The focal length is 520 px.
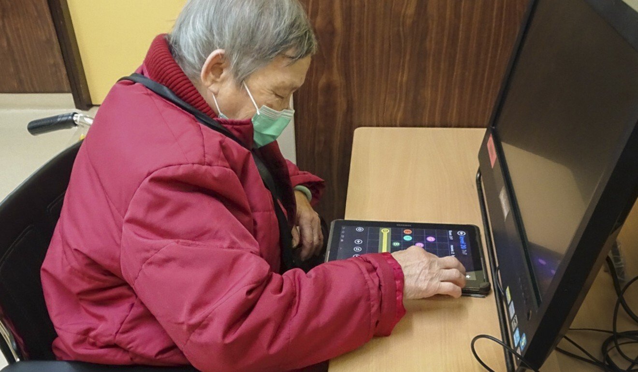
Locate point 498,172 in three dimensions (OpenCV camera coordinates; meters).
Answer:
(0.34, -0.03, 1.00)

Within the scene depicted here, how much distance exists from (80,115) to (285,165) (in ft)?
1.56

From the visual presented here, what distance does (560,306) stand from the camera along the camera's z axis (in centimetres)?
59

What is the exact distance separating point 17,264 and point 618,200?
858mm

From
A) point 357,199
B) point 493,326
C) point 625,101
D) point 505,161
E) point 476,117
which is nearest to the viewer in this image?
point 625,101

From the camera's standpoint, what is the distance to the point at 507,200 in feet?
2.95

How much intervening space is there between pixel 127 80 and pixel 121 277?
1.10 feet

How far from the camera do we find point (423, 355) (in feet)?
2.56

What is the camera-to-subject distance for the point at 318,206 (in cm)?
177

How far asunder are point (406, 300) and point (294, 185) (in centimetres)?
51

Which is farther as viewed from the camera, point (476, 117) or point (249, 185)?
point (476, 117)

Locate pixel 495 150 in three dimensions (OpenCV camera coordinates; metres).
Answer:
(0.36, -0.07, 1.06)

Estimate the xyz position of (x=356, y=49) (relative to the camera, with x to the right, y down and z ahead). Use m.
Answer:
(0.10, -0.37, 1.42)

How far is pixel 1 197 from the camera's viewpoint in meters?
2.31

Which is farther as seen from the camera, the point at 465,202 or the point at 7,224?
the point at 465,202

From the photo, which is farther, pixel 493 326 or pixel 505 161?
pixel 505 161

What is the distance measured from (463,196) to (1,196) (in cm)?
205

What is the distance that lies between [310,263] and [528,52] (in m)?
0.67

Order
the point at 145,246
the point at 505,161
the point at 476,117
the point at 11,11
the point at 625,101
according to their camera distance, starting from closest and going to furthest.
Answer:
1. the point at 625,101
2. the point at 145,246
3. the point at 505,161
4. the point at 476,117
5. the point at 11,11

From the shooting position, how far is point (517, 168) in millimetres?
901

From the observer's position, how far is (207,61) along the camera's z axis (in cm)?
89

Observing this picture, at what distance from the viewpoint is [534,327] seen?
2.10ft

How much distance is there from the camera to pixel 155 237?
0.71 metres
